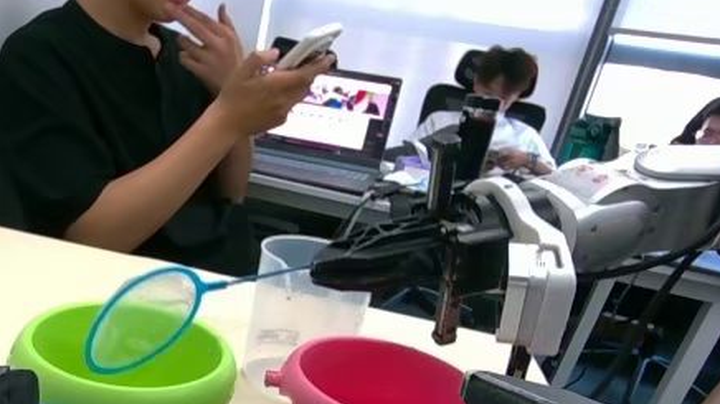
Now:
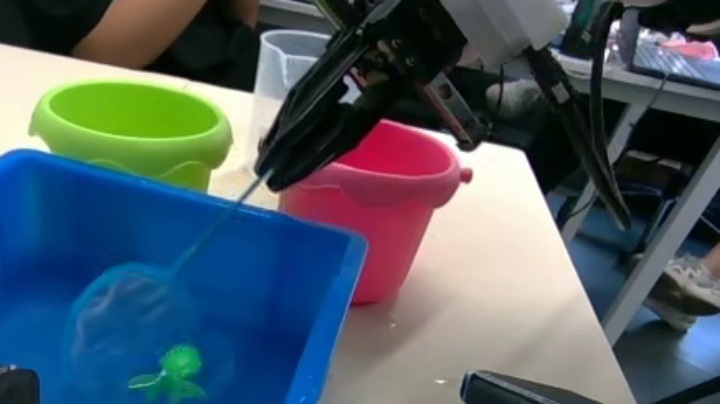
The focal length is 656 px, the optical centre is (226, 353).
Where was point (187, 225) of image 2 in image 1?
out of view
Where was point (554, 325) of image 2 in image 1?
out of view
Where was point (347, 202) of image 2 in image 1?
out of view
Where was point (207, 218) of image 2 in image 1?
out of view
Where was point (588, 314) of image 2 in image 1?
out of view
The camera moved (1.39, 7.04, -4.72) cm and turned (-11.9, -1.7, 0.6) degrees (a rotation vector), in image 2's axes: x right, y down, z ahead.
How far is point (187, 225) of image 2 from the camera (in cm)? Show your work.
In image 1: out of view, so can't triangulate
Depth by eye ≈ 35.0 cm
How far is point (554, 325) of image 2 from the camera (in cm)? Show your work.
In image 1: out of view, so can't triangulate
Depth by eye ≈ 46.2 cm
